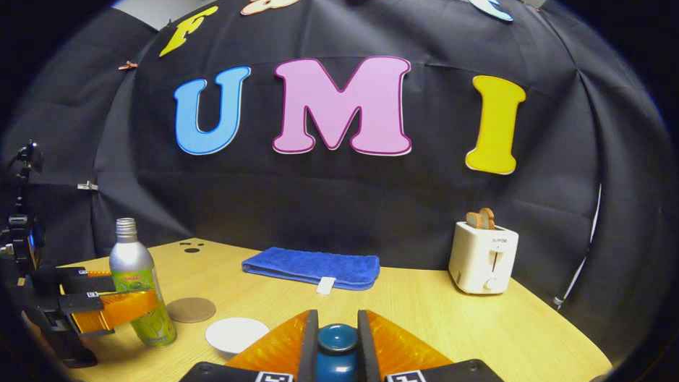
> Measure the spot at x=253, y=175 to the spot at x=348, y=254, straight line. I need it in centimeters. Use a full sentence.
Measured in 3D, the distance from the spot at x=253, y=175 to the spot at x=348, y=254 is 41.1 cm.
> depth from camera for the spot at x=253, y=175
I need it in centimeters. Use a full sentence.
From the viewpoint of this photo, the spot at x=253, y=175 is 70.2 cm away.
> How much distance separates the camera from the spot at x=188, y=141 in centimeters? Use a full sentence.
The depth of the spot at x=188, y=141 is 71.8 cm.
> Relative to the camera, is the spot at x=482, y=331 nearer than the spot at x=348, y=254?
Yep
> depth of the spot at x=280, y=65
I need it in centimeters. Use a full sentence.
From the viewpoint of this photo, the spot at x=280, y=65 is 63.6 cm away.
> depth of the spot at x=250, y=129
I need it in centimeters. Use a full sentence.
The image puts the spot at x=250, y=129 at a depth of 68.1 cm.
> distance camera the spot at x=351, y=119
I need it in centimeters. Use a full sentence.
The spot at x=351, y=119 is at a depth of 61.5 cm.
